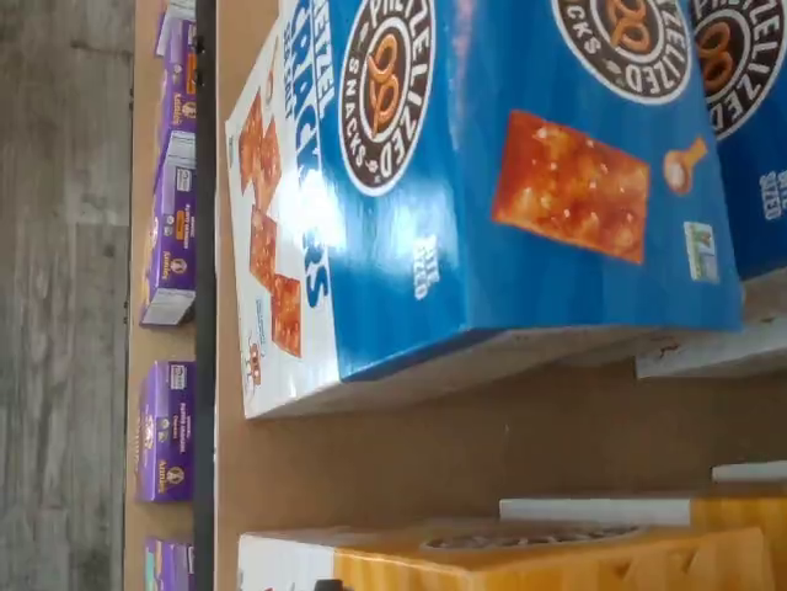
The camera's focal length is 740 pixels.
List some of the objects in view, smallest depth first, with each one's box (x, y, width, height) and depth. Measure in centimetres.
1. blue pretzel cracker box: [226, 0, 516, 416]; 16.0 cm
2. yellow cracker box: [500, 483, 287, 108]; 22.3 cm
3. blue pretzel cracker box: [691, 0, 96, 279]; 22.9 cm
4. purple snack box: [136, 362, 58, 140]; 73.8 cm
5. purple snack box: [140, 165, 57, 161]; 78.2 cm
6. purple snack box: [155, 20, 42, 160]; 82.2 cm

